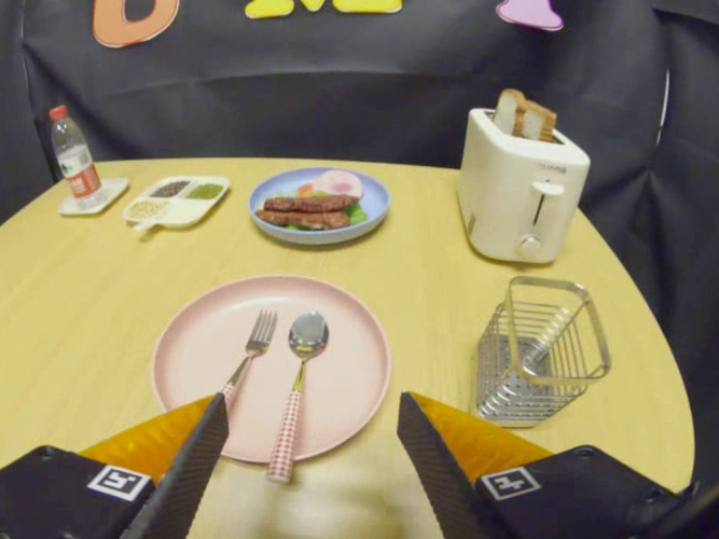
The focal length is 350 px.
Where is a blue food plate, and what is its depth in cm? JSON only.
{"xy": [289, 179], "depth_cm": 54.6}
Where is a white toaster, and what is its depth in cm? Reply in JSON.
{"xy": [524, 174], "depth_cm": 31.4}
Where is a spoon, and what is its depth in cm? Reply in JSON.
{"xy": [308, 335], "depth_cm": 29.7}
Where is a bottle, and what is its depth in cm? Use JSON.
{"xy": [69, 141], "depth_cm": 44.6}
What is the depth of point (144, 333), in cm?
30.4
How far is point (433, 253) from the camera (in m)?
0.418
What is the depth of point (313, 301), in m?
0.330
